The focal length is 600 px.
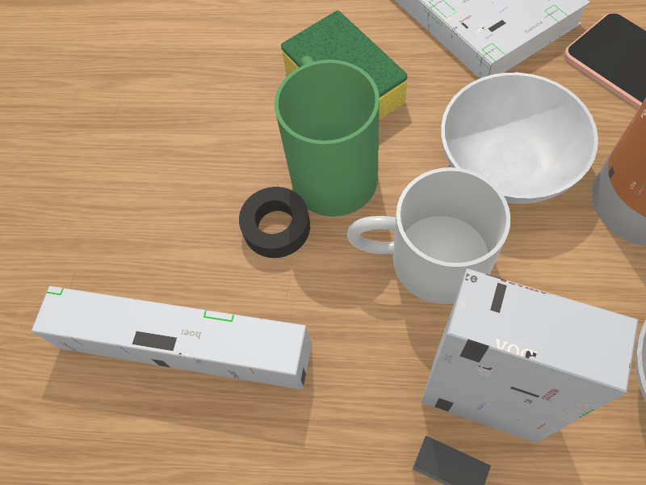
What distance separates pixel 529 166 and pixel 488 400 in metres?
0.236

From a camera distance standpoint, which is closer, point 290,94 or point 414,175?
point 290,94

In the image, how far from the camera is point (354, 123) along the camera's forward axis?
0.518 m

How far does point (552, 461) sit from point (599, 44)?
15.23 inches

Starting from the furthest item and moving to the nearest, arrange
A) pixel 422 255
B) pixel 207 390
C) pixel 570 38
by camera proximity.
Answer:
1. pixel 570 38
2. pixel 207 390
3. pixel 422 255

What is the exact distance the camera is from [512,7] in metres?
0.577

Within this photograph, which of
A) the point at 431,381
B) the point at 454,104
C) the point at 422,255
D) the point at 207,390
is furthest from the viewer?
the point at 454,104

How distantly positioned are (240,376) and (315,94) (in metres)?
0.230

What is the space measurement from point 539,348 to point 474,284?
4.3 cm

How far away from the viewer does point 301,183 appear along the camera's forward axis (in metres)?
0.492

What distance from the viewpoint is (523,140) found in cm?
54.0

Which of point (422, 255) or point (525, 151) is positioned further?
point (525, 151)

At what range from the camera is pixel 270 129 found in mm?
570

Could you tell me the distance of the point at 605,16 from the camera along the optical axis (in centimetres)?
59.0

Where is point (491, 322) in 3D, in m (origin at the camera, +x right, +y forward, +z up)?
(0.083, 0.296, -0.039)

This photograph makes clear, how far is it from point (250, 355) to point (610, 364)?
23.6cm

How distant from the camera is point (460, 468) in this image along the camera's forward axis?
41.1cm

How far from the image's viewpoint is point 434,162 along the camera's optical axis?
1.775 ft

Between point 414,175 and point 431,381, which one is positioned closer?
point 431,381

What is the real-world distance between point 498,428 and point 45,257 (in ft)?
1.309

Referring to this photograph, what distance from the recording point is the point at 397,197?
20.80 inches

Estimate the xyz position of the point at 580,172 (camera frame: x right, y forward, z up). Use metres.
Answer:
(0.207, 0.486, 0.056)

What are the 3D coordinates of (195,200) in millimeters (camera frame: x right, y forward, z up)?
(-115, 542, 37)
